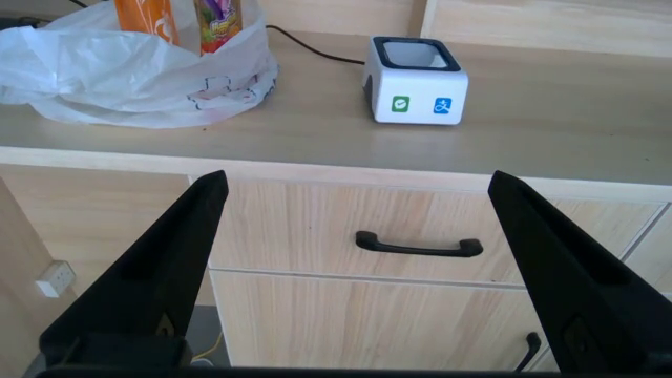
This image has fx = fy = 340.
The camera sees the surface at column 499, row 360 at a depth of 50.2 centimetres.
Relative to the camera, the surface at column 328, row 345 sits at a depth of 49.4 centimetres.
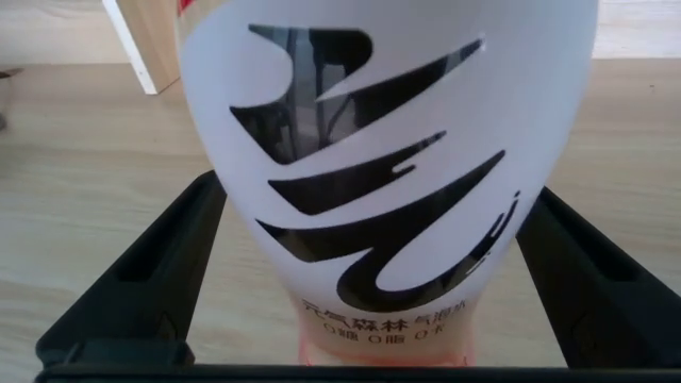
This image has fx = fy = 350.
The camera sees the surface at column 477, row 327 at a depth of 17.8 centimetres.
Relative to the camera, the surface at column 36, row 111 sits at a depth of 43.6 centimetres.
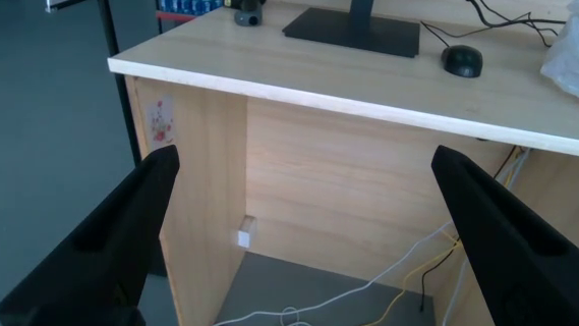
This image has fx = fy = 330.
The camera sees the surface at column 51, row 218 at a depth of 137.8 centimetres.
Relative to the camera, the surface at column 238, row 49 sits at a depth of 49.1 centimetres.
